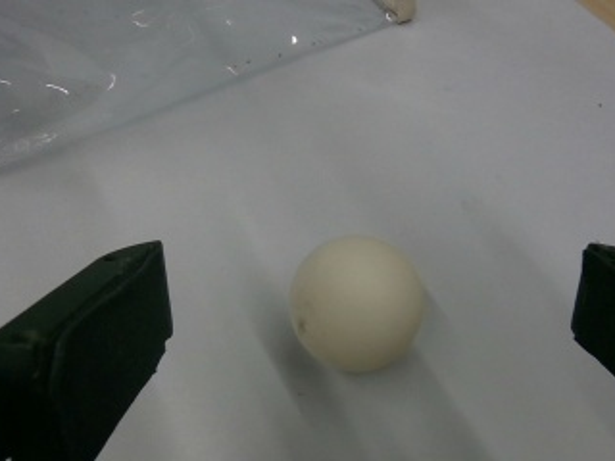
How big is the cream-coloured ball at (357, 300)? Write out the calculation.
Actual span ≈ 3.7 cm
Endpoints: (357, 237), (357, 371)
Apparent span = 371 − 237 = 134 px
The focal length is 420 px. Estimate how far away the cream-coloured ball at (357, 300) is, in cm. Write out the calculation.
Distance from the camera = focal length × actual span / apparent span = 420 × 3.7 / 134 = 11.6 cm
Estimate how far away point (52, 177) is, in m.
0.160
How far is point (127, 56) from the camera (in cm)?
19.3
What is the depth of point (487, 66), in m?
0.203
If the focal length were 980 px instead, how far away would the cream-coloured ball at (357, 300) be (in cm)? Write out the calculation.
Distance from the camera = focal length × actual span / apparent span = 980 × 3.7 / 134 = 27.1 cm
